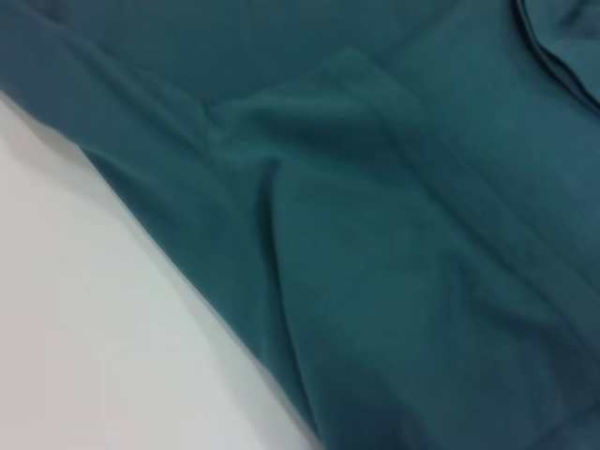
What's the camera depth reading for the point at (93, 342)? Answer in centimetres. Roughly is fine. 22
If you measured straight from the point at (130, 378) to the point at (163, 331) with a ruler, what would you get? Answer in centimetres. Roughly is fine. 2
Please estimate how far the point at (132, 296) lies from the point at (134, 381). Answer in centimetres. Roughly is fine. 3
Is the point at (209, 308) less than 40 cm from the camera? Yes.
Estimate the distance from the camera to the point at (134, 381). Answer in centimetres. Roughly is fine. 21
